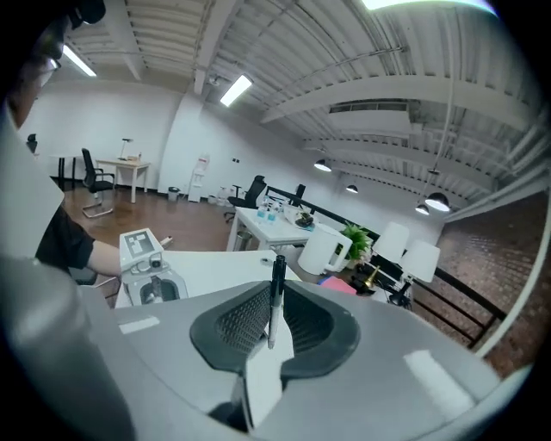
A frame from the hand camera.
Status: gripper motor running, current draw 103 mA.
Depth of the spot at (x=232, y=200) from the viewer (m)?
Estimated at 2.67 m.
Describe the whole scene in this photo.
This is a wide, fisheye view of an open office with white walls, a white beamed ceiling and a brick wall on the right. There are white tables, black office chairs, a green plant and hanging lamps, and part of a person is visible on the left. In the foreground, a gripper with dark textured fingers is in front of the camera.
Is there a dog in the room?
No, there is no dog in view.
please estimate depth for the spot at (x=188, y=214)
Use m.
The depth is 2.40 m.
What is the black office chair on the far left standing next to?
It is standing next to a small wooden-topped table with white legs.
Which is further into the scene, the point at (x=276, y=293) or the spot at (x=368, y=201)?
That would be the spot at (x=368, y=201).
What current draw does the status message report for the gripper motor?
The reported current draw is 103 mA.
